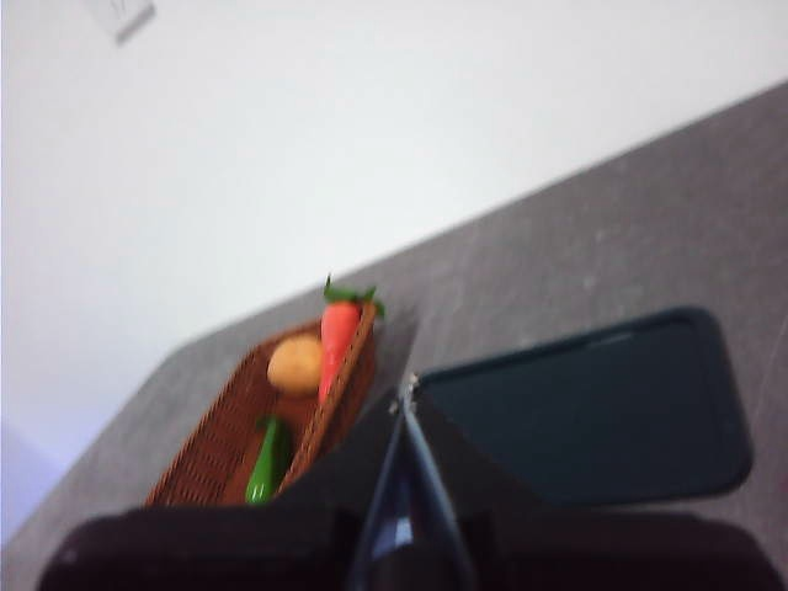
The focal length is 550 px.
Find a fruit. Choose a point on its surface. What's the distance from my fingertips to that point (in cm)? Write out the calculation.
Where the fingertips would meet: pixel (403, 400), depth: about 13.4 cm
Fruit: pixel (297, 365), depth: about 57.9 cm
Ahead = object depth - fingertip depth = 57.9 - 13.4 = 44.5 cm
Right of the fingertips: about -11.1 cm
Down from the fingertips: about 4.9 cm
Distance = sqrt(ahead^2 + right^2 + down^2) = sqrt(44.5^2 + (-11.1)^2 + 4.9^2) = 46.1 cm
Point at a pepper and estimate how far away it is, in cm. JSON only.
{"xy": [265, 462], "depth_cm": 49.2}
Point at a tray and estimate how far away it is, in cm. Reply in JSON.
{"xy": [591, 408], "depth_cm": 39.7}
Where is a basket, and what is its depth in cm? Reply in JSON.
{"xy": [216, 450], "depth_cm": 56.9}
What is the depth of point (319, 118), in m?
0.78
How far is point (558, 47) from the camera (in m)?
0.67
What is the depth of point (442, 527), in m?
0.08
